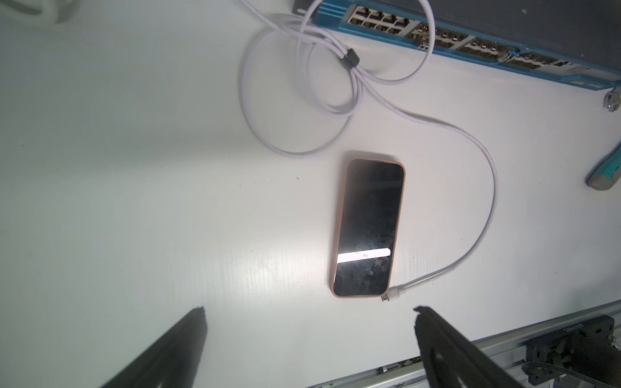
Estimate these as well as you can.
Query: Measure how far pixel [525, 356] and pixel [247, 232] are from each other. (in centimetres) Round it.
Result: Pixel [525, 356] and pixel [247, 232] sit about 48 cm from each other.
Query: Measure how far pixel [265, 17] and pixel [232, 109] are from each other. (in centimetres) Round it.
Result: Pixel [265, 17] and pixel [232, 109] sit about 8 cm from each other.
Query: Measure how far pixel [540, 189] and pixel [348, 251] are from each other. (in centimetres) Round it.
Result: Pixel [540, 189] and pixel [348, 251] sit about 31 cm from each other.
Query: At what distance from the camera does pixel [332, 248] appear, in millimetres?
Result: From where the picture was taken, pixel [332, 248] is about 246 mm away.
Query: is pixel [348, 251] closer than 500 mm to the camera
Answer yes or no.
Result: yes
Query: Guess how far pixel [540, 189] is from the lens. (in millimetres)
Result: Looking through the camera, pixel [540, 189] is about 319 mm away.
